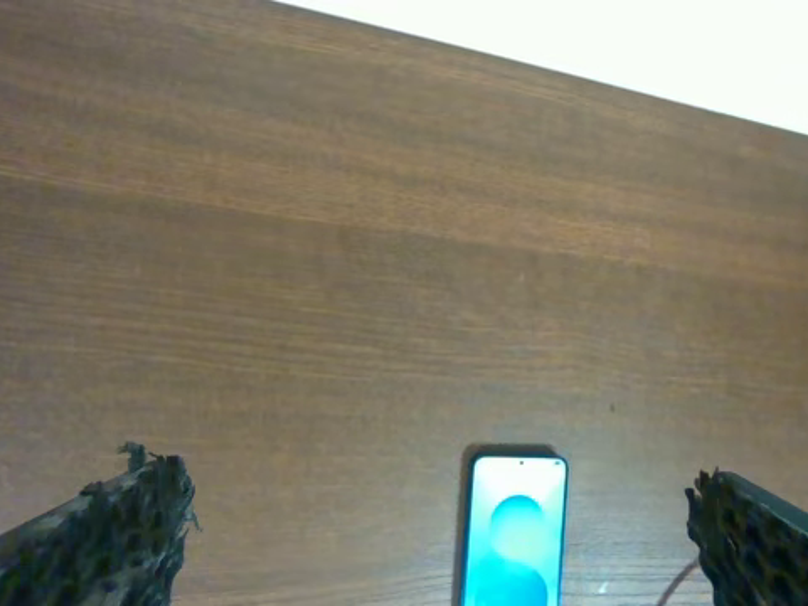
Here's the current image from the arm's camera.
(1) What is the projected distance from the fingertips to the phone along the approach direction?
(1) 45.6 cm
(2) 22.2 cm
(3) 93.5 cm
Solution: 2
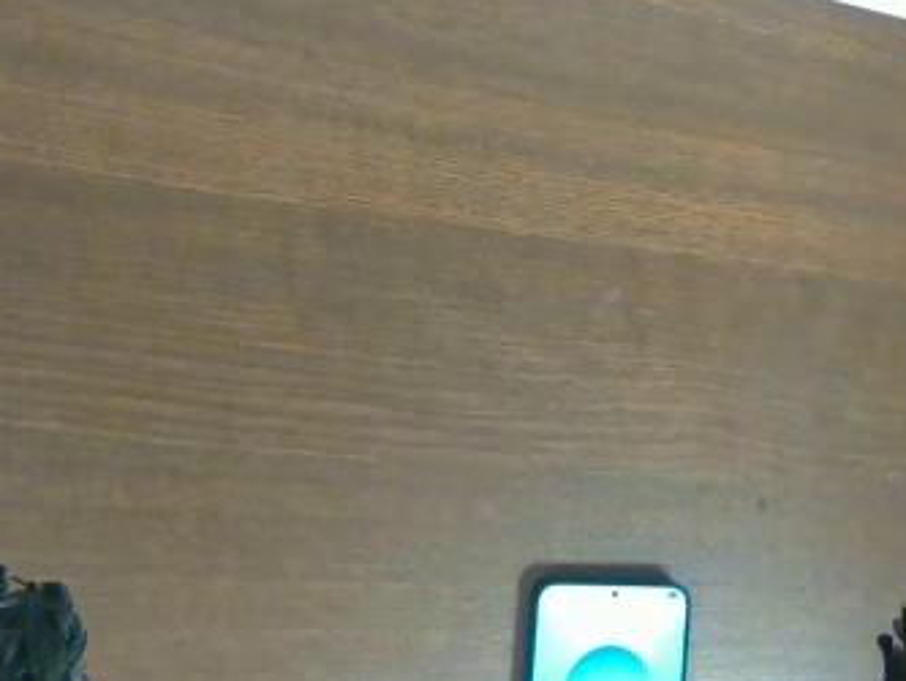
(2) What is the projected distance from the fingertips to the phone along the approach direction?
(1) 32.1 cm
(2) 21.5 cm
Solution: 2
